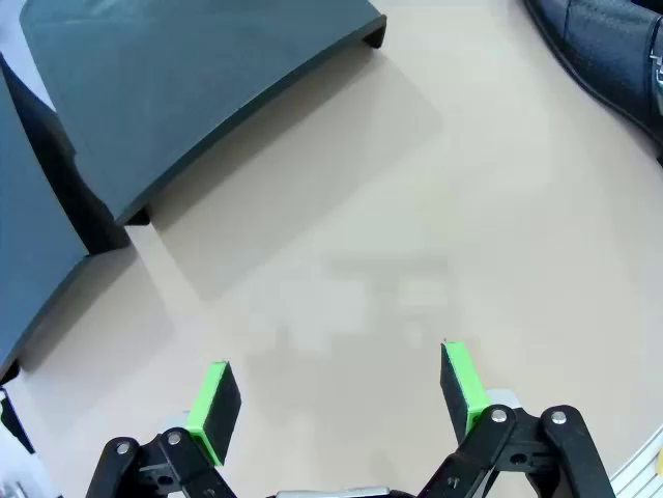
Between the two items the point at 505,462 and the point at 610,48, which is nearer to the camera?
the point at 505,462

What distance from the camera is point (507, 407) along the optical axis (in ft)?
0.310

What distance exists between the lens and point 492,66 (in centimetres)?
24.4

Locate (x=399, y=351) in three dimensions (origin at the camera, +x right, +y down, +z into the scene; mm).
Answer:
(43, 62, 237)

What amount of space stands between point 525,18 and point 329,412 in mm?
346

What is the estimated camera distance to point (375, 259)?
0.245m

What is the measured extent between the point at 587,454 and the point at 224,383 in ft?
0.397

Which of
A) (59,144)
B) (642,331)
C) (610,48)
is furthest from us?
(59,144)

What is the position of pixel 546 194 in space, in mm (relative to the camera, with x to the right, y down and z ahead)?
(148, -42, 231)

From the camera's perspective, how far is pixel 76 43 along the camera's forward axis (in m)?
0.196

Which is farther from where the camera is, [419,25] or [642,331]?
[419,25]

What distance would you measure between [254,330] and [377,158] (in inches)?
5.72

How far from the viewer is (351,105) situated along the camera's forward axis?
0.257 m

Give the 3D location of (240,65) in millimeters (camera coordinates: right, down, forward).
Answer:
(-55, -112, 199)

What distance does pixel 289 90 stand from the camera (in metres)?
0.265

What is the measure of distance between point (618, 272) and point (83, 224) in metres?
0.384

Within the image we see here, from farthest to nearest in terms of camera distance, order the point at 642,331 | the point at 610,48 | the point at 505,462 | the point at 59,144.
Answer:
the point at 59,144
the point at 642,331
the point at 610,48
the point at 505,462

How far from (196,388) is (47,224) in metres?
0.161

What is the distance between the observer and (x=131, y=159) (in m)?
0.206

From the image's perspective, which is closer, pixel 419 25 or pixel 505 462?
pixel 505 462

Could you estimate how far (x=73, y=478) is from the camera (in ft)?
0.874

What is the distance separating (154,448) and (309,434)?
0.169 metres

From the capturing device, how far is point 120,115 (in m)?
0.203
